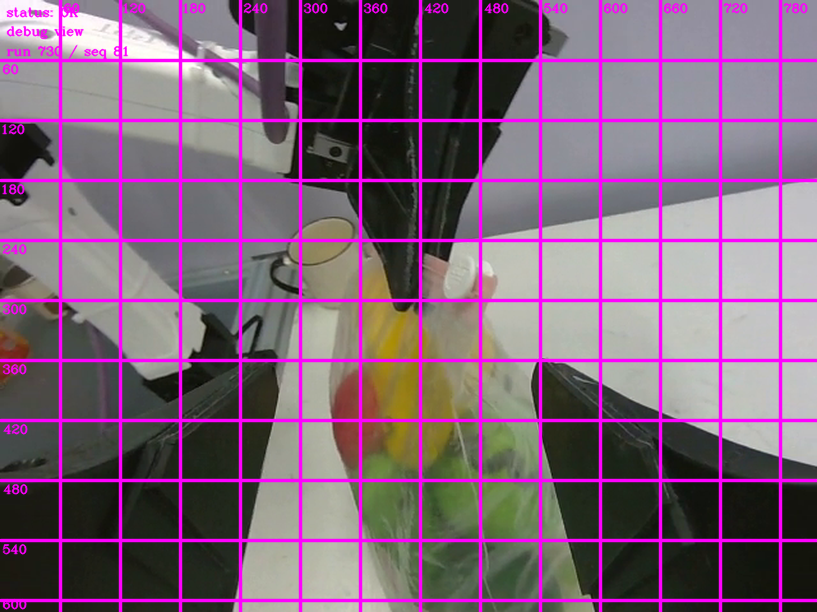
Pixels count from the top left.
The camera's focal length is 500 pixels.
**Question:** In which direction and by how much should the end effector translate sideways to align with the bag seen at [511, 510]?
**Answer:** right: 5.4 cm

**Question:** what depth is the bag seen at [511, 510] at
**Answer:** approx. 24.2 cm

